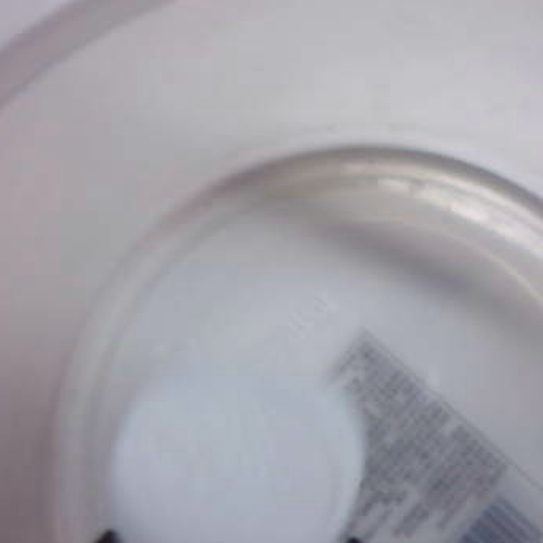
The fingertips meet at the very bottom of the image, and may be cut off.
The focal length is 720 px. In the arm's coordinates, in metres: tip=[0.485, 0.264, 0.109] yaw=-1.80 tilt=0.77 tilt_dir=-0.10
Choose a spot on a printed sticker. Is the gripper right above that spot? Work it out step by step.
Printed sticker: pixel (464, 502)
Going straight down, the gripper lands at: (292, 492)
Gap right in the picture ≈ 0.036 m
Gap up in the picture ≈ -0.002 m
Picture right, in the arm's axes = (cos(yaw), sin(yaw)) = (cos(-1.80), sin(-1.80)) = (-0.227, -0.974)
Picture up, in the arm's axes = (-sin(yaw), cos(yaw)) = (0.974, -0.227)
Move = gap right * picture right + gap up * picture up = 0.036 * (-0.227, -0.974) + (-0.002) * (0.974, -0.227) = (-0.010, -0.035) m
Target = tip + move = (0.485, 0.264) + (-0.010, -0.035) = (0.475, 0.229) m
Length of the move = sqrt((-0.010)^2 + (-0.035)^2) = 0.036 m
Lined up (within 0.02 m)? 0.036 >= 0.02, so no
